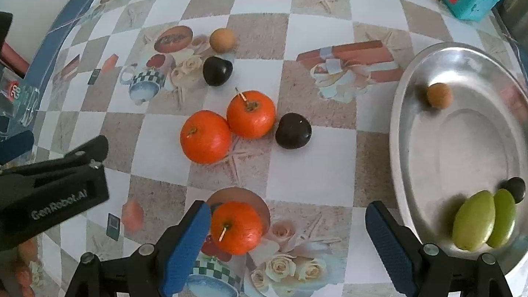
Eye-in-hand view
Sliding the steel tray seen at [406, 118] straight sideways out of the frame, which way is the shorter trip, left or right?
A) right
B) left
A
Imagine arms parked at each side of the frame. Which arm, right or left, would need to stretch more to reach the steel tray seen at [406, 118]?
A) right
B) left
B
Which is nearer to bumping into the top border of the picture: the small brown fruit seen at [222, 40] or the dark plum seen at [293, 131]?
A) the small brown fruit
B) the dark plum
A
